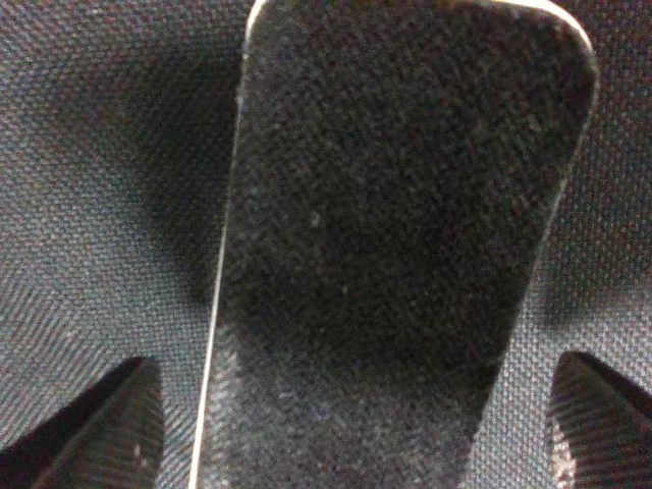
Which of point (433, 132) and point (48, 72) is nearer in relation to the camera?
point (433, 132)

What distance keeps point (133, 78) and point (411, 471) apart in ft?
0.31

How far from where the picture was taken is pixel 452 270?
4.10 inches

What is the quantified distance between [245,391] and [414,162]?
5.4cm

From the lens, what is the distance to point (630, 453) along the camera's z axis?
8.3 cm

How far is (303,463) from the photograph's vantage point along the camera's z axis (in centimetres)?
12.2

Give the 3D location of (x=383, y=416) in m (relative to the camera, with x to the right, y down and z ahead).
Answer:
(0.011, 0.033, 0.116)

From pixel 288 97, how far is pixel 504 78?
0.03m

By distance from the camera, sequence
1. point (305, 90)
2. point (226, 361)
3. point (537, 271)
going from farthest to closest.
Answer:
point (537, 271) → point (226, 361) → point (305, 90)

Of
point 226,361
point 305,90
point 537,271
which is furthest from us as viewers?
point 537,271

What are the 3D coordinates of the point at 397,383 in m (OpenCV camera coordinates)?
(0.013, 0.026, 0.113)

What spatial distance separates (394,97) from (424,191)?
0.051 feet

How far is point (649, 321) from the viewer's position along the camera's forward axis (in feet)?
0.46

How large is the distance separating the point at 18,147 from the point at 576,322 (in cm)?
12.9

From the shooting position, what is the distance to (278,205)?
0.10 meters

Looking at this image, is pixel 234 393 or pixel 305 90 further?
pixel 234 393

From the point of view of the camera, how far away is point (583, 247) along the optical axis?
13.5cm

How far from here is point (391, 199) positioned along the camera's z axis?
0.10m

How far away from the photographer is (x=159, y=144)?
13.0 cm

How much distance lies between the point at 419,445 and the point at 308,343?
30 mm

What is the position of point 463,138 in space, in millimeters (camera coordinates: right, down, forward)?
(21, -16, 96)

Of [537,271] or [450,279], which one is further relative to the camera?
[537,271]

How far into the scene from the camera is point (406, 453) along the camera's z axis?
119 mm
